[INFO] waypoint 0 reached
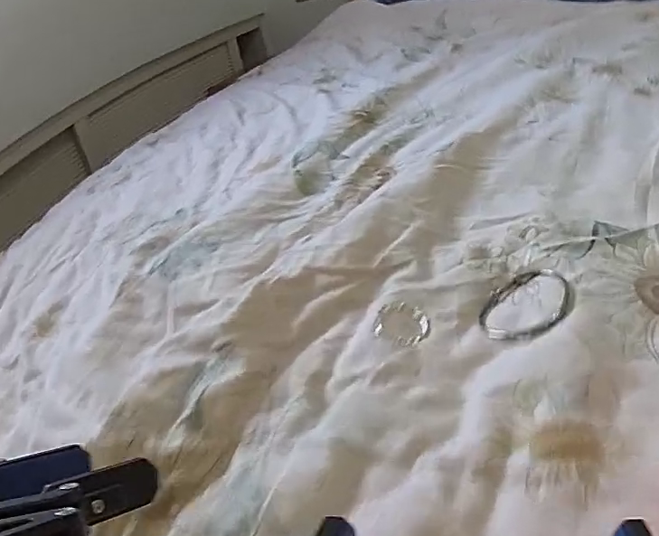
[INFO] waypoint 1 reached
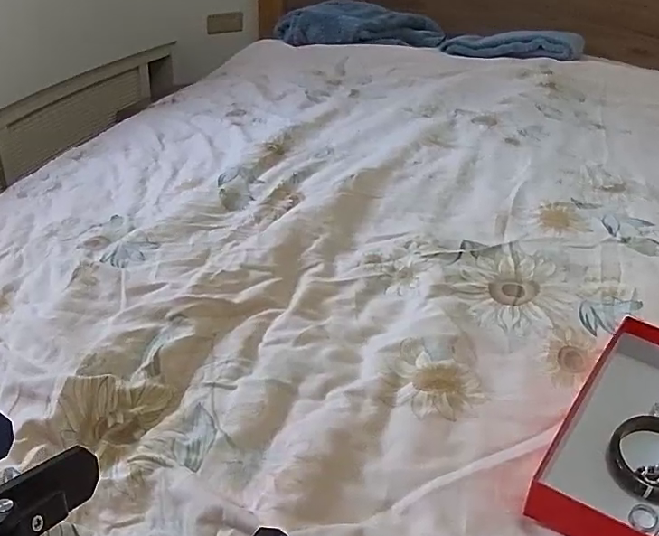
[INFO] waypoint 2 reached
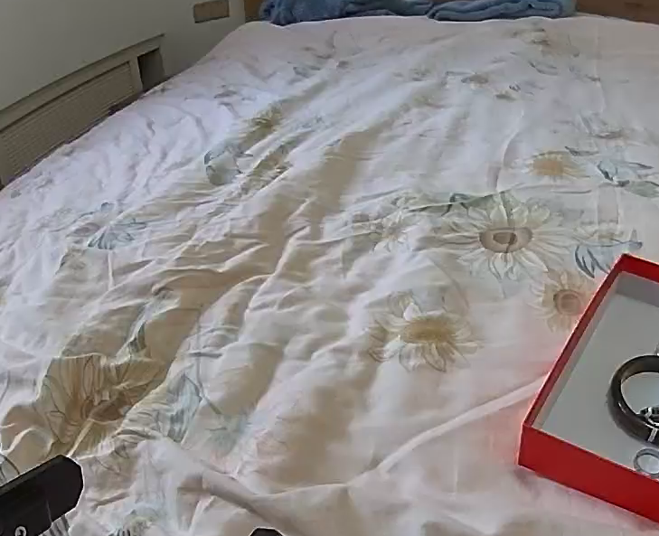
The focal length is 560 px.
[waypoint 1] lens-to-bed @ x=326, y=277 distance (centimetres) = 58.3
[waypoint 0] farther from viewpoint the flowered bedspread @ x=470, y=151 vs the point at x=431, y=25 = point at x=431, y=25
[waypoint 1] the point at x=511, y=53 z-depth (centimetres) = 145.3
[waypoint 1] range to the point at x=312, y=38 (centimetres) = 160.7
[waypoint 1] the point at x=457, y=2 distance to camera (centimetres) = 175.1
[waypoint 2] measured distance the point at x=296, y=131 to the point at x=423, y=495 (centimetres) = 70.1
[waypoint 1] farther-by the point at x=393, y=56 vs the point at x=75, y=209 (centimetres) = 64.6
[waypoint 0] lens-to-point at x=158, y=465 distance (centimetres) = 35.0
